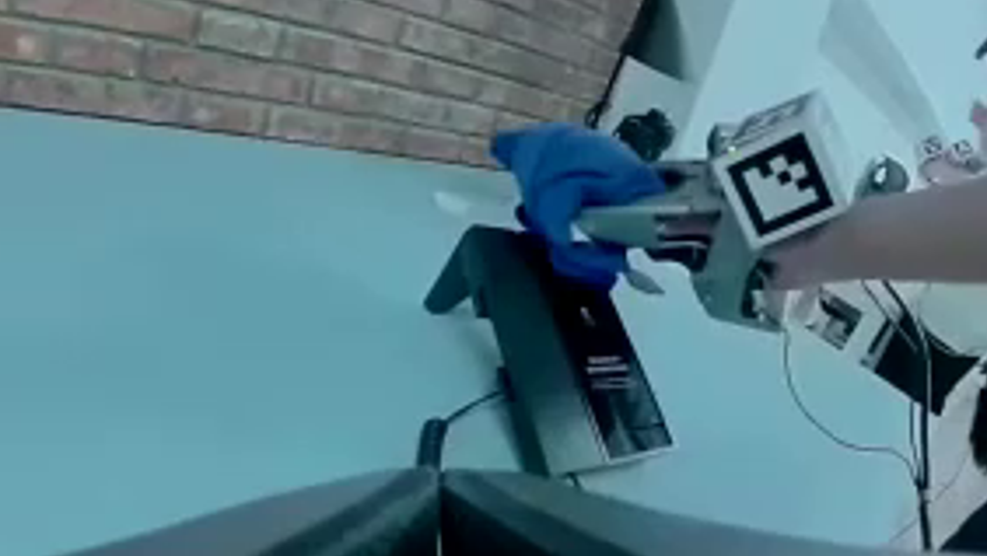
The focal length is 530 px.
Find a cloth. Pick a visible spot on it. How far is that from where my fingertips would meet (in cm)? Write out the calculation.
Where the fingertips would meet: at (479, 446), depth ≈ 11.0 cm
Cloth: at (565, 183), depth ≈ 36.8 cm
Forward = object depth - fingertip depth = 36.8 - 11.0 = 25.8 cm
Right of the fingertips ≈ 7.8 cm
Down from the fingertips ≈ -6.8 cm
Total distance = √(forward² + right² + down²) = √(25.8² + 7.8² + (-6.8)²) = 27.8 cm
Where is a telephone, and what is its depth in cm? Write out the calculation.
Location: (579, 358)
Edge pixels: (473, 227), (615, 464)
Size in pixels = √((615 - 473)² + (464 - 227)²) = 276 px
Actual size ≈ 20.0 cm
Depth = focal length × actual size / size in pixels = 530 × 20.0 / 276 = 38.4 cm
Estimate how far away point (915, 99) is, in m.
1.889
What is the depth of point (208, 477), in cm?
24.1
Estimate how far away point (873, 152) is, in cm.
213.3
